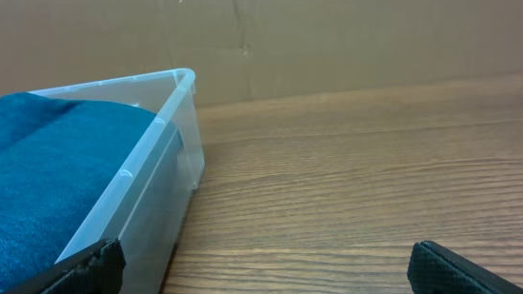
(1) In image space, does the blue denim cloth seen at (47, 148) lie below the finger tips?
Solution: No
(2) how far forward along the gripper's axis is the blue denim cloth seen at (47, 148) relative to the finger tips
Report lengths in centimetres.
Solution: 18.5cm
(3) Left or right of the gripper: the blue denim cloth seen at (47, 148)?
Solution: Left
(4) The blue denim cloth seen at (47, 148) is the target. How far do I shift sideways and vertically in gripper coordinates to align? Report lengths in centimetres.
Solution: 20.6cm left; 5.3cm down
